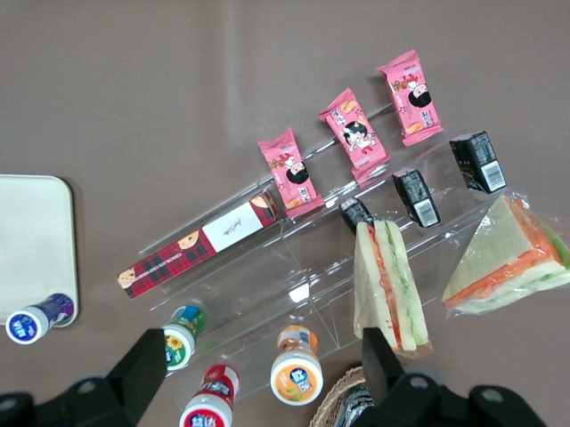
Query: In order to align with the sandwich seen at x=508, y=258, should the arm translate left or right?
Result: For the sandwich seen at x=508, y=258, it's right.
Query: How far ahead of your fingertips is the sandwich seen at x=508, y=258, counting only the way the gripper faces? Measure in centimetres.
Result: Estimated 18.2 cm.
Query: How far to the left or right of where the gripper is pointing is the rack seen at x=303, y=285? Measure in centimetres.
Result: 3.2 cm right, more or less.
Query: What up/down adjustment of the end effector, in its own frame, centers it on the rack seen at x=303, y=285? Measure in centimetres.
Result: You'd move 11.9 cm down.
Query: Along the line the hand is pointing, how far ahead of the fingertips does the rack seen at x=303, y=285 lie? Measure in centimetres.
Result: 40.9 cm from the fingertips.
